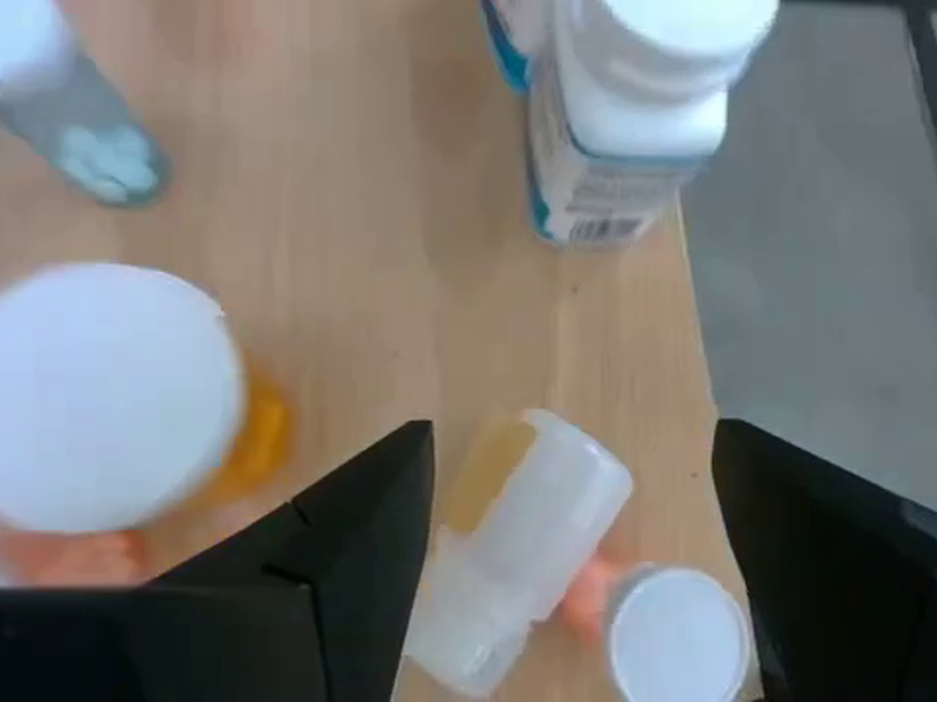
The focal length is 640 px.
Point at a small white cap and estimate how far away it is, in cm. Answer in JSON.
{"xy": [675, 628], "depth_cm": 11.6}
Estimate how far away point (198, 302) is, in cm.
11.2
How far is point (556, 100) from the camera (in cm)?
14.9
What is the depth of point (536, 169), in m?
0.17
